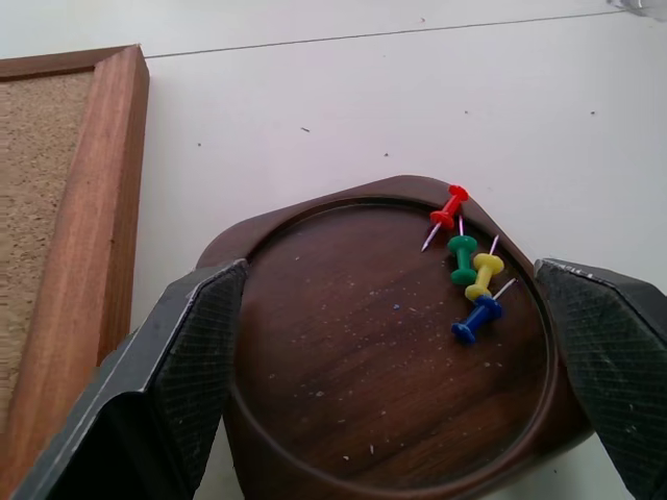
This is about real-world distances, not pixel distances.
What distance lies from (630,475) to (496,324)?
4.4 cm

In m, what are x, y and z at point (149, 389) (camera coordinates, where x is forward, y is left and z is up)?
(0.057, 0.025, -0.019)

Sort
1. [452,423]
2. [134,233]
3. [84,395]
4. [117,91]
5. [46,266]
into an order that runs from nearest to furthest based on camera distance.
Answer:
[84,395] < [452,423] < [46,266] < [134,233] < [117,91]

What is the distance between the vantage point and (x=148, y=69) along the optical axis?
20.6 cm

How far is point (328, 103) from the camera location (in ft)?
0.620

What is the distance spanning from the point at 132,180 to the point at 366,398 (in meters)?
0.112

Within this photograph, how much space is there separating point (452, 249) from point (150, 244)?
9.8 cm

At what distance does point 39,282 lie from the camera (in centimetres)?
11.3

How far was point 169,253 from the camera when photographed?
131 mm

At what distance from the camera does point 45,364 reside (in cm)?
9.7

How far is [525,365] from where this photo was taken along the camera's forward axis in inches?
3.96

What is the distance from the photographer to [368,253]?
0.411ft

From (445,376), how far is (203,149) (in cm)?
12.4

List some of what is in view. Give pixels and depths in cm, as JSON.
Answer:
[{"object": "dark-brown tray", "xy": [344, 385], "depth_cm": 9.9}]

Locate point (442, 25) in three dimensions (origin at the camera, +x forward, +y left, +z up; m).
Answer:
(0.247, -0.069, 0.138)

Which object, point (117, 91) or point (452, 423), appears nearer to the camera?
point (452, 423)

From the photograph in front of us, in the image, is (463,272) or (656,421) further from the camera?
(463,272)

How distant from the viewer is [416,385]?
0.099m
